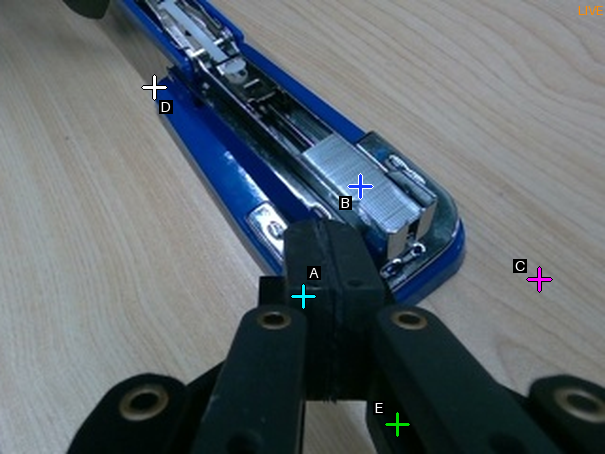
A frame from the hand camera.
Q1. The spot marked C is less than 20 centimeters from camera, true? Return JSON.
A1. {"result": true}

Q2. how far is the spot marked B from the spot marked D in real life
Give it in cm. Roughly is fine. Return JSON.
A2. {"result_cm": 13}

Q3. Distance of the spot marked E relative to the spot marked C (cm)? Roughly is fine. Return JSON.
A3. {"result_cm": 8}

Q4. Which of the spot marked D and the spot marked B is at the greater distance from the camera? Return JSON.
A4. {"result": "spot marked D"}

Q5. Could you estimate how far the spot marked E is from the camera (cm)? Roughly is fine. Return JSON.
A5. {"result_cm": 6}

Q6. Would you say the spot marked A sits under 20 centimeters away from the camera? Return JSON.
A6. {"result": true}

